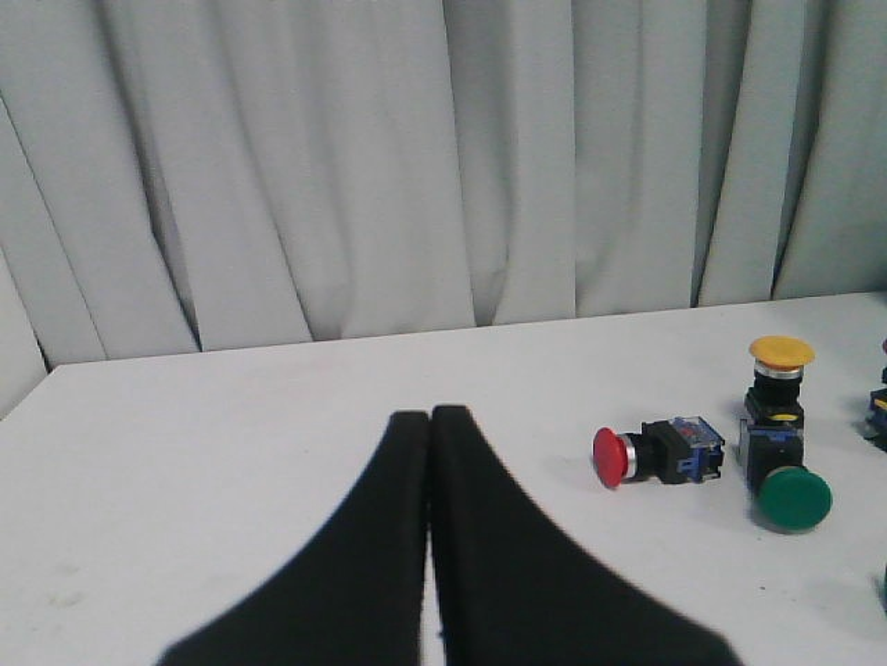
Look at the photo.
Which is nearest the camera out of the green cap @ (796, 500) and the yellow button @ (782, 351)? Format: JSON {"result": "green cap"}
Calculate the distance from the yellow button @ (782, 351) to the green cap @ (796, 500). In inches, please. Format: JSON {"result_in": 3.9}
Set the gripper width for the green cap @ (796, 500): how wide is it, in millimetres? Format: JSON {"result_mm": 37}
